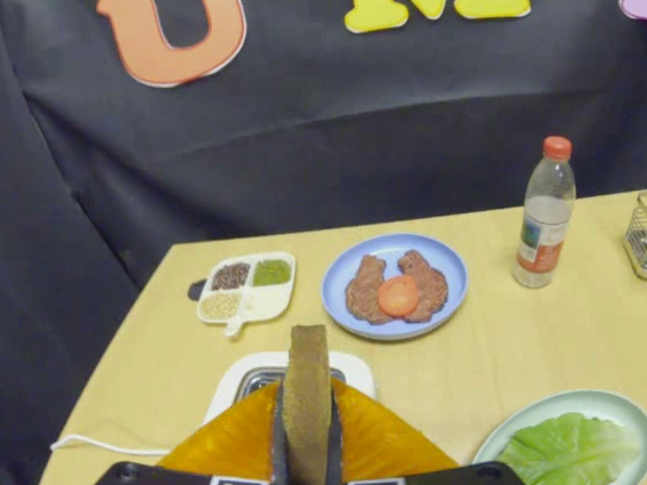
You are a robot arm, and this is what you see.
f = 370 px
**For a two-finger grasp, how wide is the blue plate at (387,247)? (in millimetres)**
Looks like 212 millimeters.

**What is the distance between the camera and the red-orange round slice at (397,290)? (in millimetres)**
Close to 493 millimeters.

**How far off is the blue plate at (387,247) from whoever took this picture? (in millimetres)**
About 590 millimeters.

